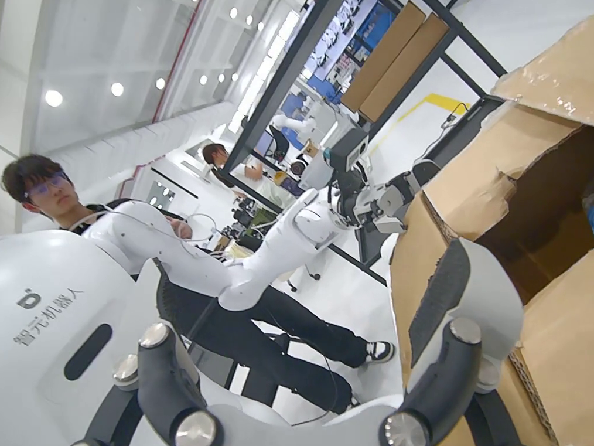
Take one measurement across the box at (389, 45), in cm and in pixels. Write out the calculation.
Physical span ≈ 31.1 cm
Edges: (345, 106), (418, 8)
Span in the image = √((418 - 345)² + (106 - 8)²) = 122 px
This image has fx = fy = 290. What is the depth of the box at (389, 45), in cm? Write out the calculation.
Distance = focal length · physical span / span in the image = 290 · 31.1 / 122 = 73.9 cm
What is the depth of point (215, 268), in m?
0.642
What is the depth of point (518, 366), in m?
0.156
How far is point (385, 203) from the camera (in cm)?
43.0
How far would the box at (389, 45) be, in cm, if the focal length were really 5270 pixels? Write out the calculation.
Distance = focal length · physical span / span in the image = 5270 · 31.1 / 122 = 1343.4 cm
